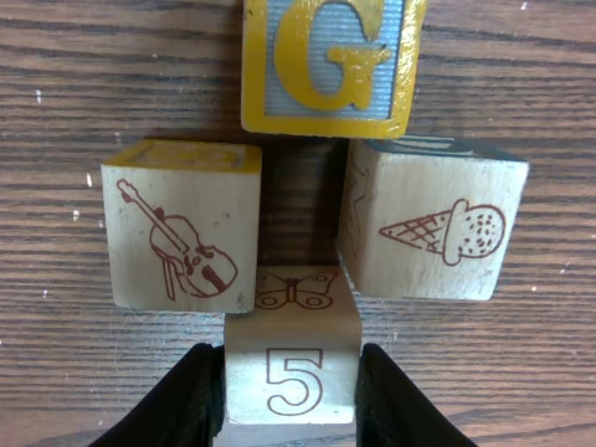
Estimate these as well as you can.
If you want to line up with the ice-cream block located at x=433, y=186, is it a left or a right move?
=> Going by the photo, right.
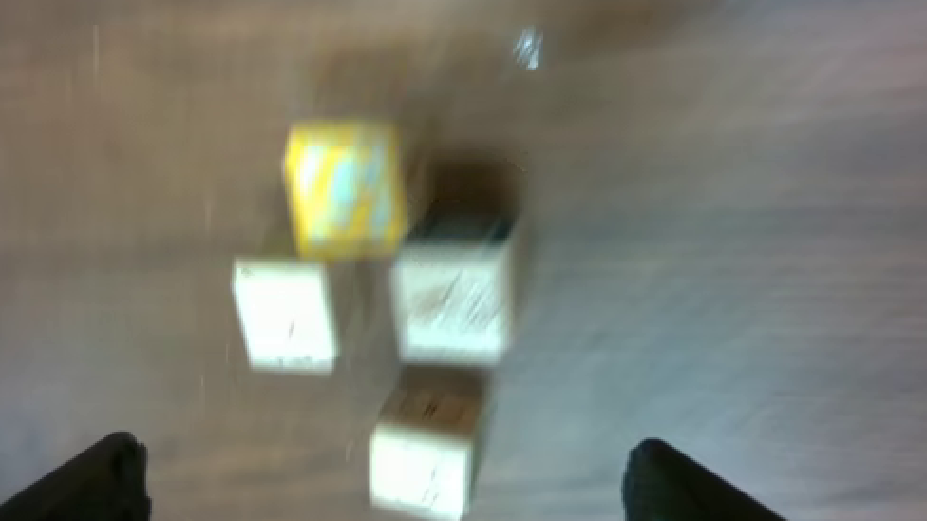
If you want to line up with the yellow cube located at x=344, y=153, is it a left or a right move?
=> Going by the photo, left.
